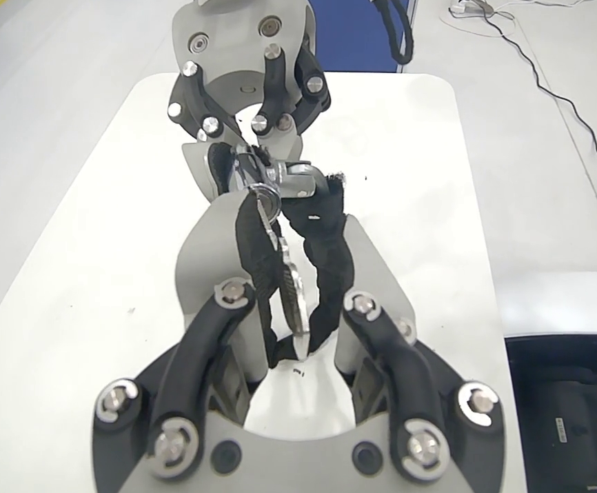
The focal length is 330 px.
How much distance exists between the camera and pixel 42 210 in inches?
51.43

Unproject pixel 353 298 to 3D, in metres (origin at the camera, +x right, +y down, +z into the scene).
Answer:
(0.015, 0.015, 0.093)

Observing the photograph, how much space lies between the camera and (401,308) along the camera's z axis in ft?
0.298

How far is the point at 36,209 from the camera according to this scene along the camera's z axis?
130.9 centimetres

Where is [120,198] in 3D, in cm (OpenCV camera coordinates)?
(-26.4, -7.0, 48.1)

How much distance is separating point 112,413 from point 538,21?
246.7 cm

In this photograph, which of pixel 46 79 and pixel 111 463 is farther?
pixel 46 79

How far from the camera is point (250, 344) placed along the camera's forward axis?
87 millimetres

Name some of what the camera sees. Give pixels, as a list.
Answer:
- flat metal key (291,289)

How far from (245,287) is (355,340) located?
0.033m

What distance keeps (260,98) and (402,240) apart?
28.7cm

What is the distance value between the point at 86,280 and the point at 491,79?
178.0 cm

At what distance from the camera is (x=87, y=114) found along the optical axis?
1579 mm

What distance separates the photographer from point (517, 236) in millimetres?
1072

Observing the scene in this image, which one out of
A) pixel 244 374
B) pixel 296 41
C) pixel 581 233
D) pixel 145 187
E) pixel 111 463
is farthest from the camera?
pixel 581 233

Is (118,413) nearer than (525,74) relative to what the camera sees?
Yes

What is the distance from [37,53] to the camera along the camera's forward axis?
192.7 cm

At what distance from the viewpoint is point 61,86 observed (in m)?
1.715
